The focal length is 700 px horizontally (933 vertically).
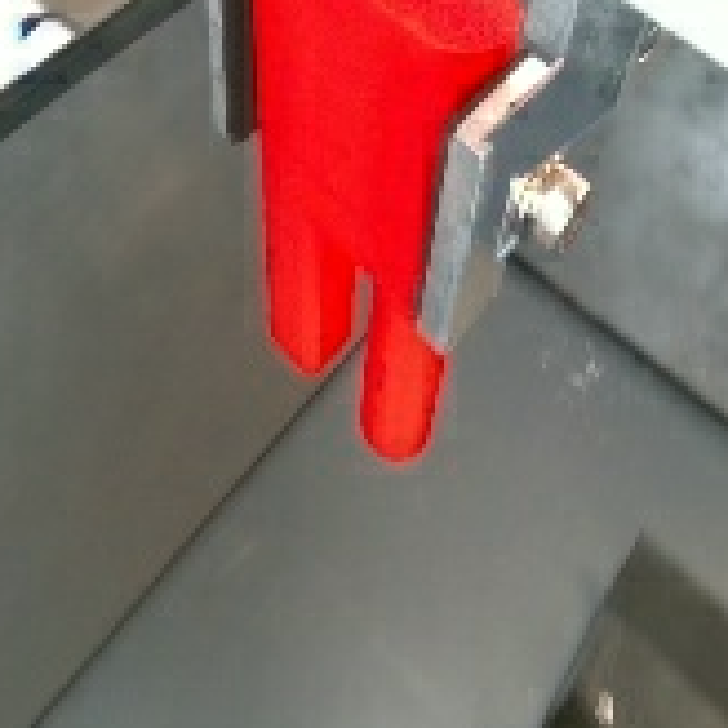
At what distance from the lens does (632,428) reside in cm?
50.3

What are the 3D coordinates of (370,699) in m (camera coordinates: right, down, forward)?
(0.003, 0.144, 0.404)

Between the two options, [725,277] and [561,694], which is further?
[725,277]

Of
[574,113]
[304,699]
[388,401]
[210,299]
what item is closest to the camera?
[574,113]

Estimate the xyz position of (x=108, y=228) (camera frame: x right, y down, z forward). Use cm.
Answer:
(-14.8, -5.9, 39.0)

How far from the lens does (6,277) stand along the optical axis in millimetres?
356

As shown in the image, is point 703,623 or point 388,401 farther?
point 703,623

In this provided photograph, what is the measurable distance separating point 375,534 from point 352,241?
31.8 cm

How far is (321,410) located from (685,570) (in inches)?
9.63

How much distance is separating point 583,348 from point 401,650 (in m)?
0.225

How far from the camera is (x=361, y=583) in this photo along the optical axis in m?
0.434

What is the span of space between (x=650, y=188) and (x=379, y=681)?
324 millimetres

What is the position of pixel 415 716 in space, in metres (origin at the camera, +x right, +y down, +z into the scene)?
(0.028, 0.150, 0.402)

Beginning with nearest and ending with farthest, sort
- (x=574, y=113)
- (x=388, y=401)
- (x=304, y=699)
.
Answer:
(x=574, y=113) → (x=388, y=401) → (x=304, y=699)

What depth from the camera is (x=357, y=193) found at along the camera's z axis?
14.1 cm

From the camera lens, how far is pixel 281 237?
0.170 m

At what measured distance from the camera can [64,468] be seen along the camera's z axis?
1.242ft

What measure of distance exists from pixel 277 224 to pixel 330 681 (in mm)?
289

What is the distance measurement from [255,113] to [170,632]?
31.8 centimetres

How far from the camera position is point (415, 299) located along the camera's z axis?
141 millimetres

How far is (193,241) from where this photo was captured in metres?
0.422

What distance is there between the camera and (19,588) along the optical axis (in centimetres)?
36.6
